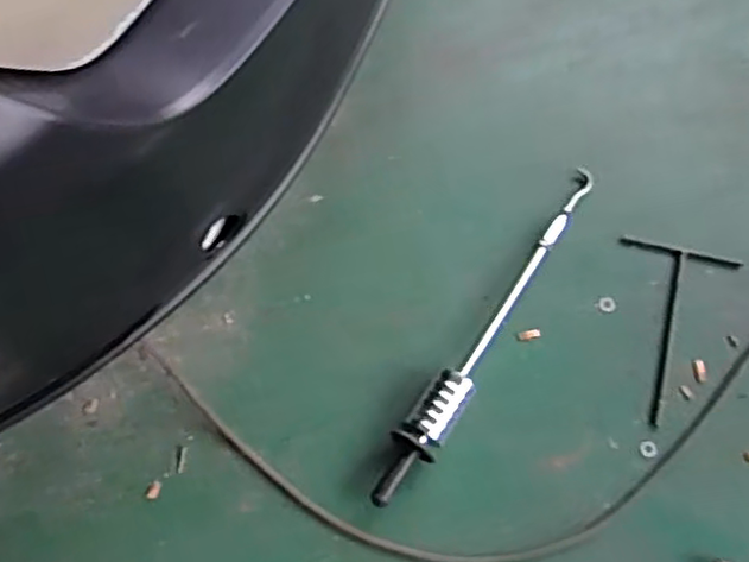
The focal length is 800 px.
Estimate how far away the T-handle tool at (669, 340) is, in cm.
123.1
